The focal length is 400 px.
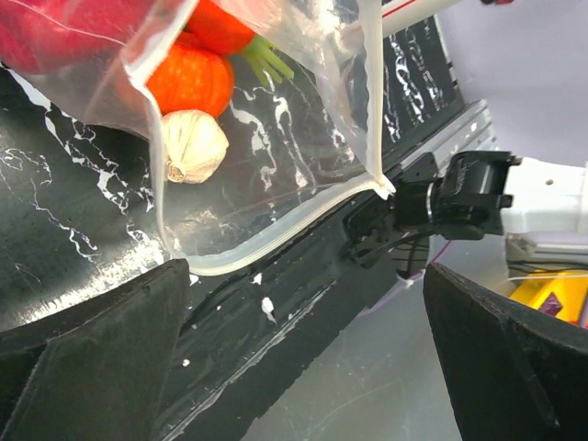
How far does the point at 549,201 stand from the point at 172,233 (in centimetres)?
33.5

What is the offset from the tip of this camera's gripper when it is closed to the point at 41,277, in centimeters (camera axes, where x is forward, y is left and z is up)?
(12.5, 17.5, -1.9)

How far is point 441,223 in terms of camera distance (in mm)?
422

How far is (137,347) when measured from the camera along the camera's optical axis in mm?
109

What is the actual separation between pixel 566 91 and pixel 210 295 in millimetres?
573

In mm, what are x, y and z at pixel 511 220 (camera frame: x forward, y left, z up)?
(374, -211, 0)

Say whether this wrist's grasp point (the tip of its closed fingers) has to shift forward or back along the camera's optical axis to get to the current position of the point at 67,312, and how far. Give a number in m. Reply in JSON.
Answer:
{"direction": "back", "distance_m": 0.052}

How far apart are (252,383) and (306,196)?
192mm

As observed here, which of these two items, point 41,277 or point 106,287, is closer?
point 41,277

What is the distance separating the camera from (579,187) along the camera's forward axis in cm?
34.0

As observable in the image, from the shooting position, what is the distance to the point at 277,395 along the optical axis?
0.39m

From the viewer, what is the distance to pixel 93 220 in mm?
294

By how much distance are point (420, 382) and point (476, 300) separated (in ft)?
1.63

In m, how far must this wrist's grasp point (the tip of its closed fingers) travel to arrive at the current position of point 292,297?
0.27

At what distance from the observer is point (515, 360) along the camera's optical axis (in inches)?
3.22

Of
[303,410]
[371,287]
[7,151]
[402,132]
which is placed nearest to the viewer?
[7,151]

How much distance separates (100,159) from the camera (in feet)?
0.98

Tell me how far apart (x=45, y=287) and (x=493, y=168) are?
1.314 ft

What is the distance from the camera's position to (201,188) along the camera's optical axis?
0.35 m

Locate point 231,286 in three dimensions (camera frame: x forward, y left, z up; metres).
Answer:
(0.366, 0.057, -0.060)

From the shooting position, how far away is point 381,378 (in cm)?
48.8

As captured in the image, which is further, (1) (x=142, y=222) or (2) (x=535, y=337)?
(1) (x=142, y=222)

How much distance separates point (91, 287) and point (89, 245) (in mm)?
30

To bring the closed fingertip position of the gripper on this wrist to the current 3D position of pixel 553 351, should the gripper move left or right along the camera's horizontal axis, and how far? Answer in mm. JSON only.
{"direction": "right", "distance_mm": 43}

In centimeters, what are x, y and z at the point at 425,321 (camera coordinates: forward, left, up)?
(54.9, -18.6, -14.2)

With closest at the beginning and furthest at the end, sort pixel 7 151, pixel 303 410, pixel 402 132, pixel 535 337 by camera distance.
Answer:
pixel 535 337 → pixel 7 151 → pixel 303 410 → pixel 402 132

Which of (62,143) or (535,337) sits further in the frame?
(62,143)
